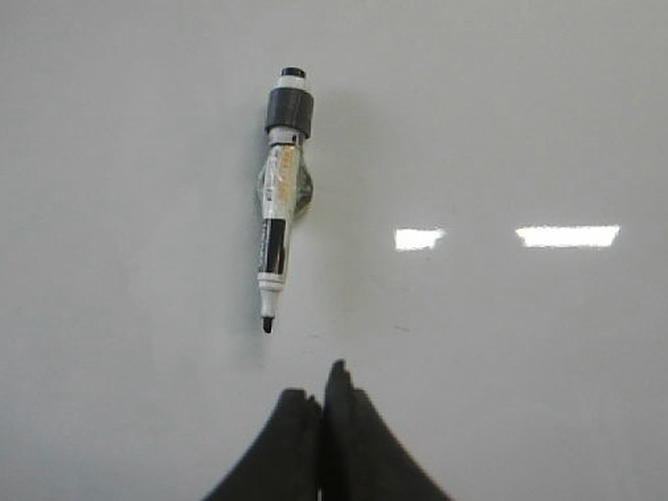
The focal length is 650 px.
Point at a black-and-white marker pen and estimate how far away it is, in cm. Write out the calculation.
Position in the image: (277, 198)
Edges: (283, 285), (289, 68)
Span in the image = √((289 - 283)² + (285 - 68)²) = 217 px
Actual span ≈ 11.3 cm
Depth = focal length × actual span / span in the image = 650 × 11.3 / 217 = 33.8 cm
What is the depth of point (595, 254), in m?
0.349
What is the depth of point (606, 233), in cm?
34.9
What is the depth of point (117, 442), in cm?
35.5
